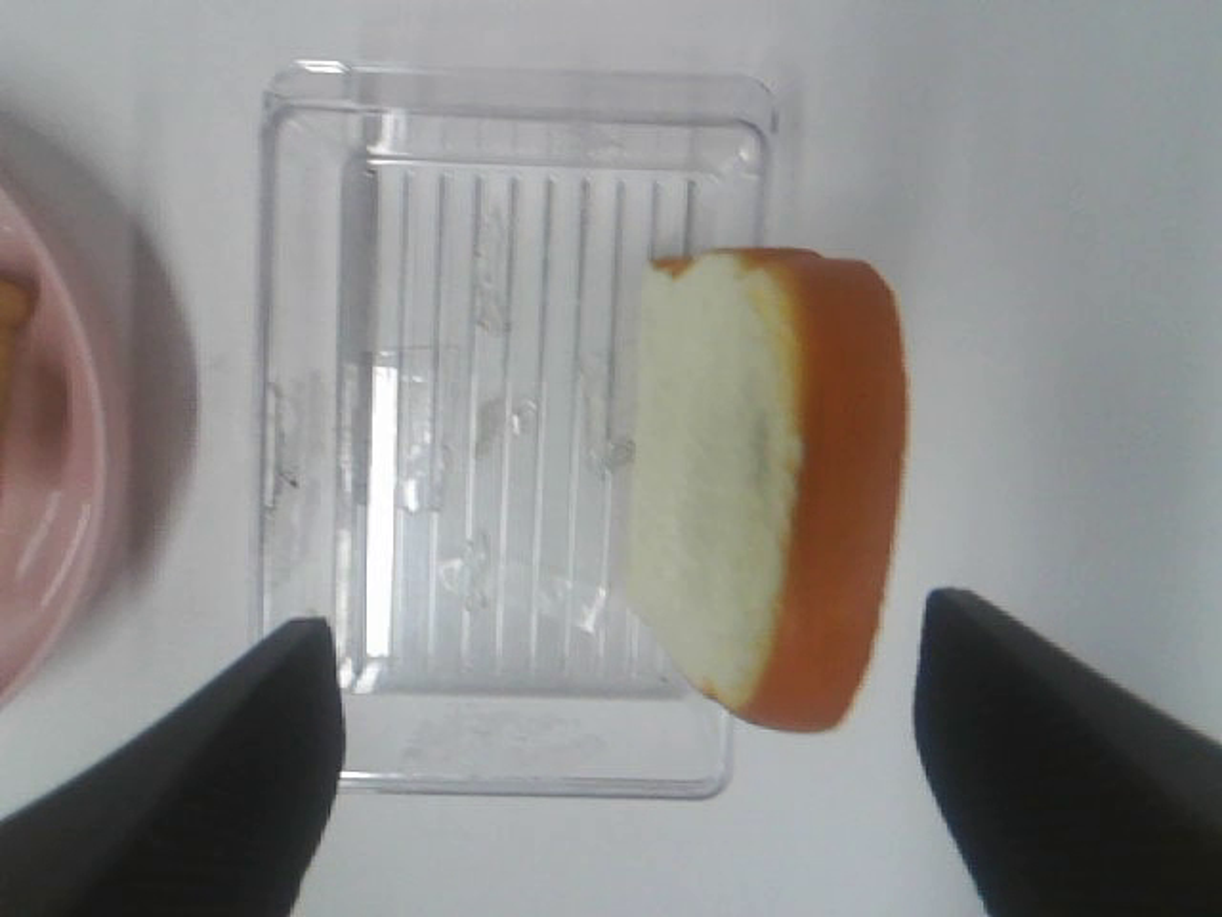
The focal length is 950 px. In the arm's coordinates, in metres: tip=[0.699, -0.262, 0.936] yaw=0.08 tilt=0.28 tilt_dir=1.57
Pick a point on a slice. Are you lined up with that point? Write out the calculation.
Slice: at (770, 386)
Spot straight below the gripper: (584, 473)
Offset right in the picture ≈ 0.034 m
Offset up in the picture ≈ 0.033 m
Picture right, in the arm's axes = (cos(yaw), sin(yaw)) = (cos(0.08), sin(0.08)) = (0.997, 0.080)
Picture up, in the arm's axes = (-sin(yaw), cos(yaw)) = (-0.080, 0.997)
Move = offset right × picture right + offset up × picture up = 0.034 × (0.997, 0.080) + 0.033 × (-0.080, 0.997) = (0.031, 0.036) m
Target = tip + move = (0.699, -0.262) + (0.031, 0.036) = (0.730, -0.226) m
Length of the move = √(0.031² + 0.036²) = 0.048 m
Lined up (within 0.02 m)? 0.048 ≥ 0.02, so no
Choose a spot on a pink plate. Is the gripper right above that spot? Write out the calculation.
Pink plate: at (62, 440)
Spot straight below the gripper: (584, 473)
Offset right in the picture ≈ -0.162 m
Offset up in the picture ≈ 0.009 m
Picture right, in the arm's axes = (cos(yaw), sin(yaw)) = (cos(0.08), sin(0.08)) = (0.997, 0.080)
Picture up, in the arm's axes = (-sin(yaw), cos(yaw)) = (-0.080, 0.997)
Move = offset right × picture right + offset up × picture up = -0.162 × (0.997, 0.080) + 0.009 × (-0.080, 0.997) = (-0.162, -0.004) m
Target = tip + move = (0.699, -0.262) + (-0.162, -0.004) = (0.537, -0.266) m
Length of the move = √((-0.162)² + (-0.004)²) = 0.162 m
Lined up (within 0.02 m)? 0.162 ≥ 0.02, so no
